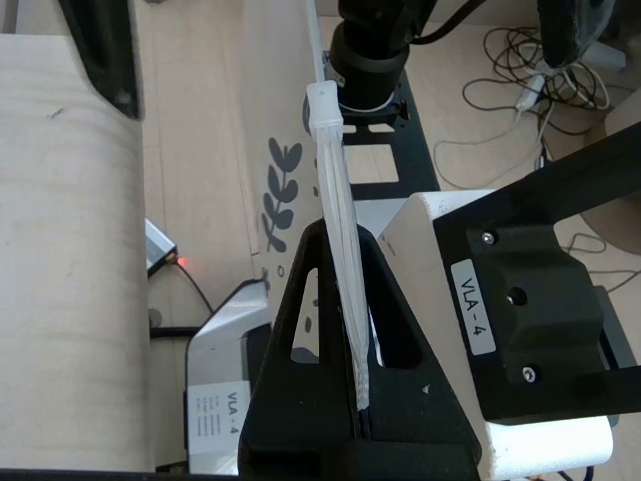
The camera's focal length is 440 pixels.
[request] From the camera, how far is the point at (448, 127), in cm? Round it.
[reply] 140 centimetres.
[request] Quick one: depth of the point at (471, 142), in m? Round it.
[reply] 1.39 metres.
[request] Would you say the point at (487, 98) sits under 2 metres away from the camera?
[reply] Yes.
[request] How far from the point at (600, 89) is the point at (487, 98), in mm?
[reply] 477 millimetres.
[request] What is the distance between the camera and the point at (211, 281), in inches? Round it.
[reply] 39 inches.
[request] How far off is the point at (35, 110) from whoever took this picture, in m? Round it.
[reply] 0.27 metres.
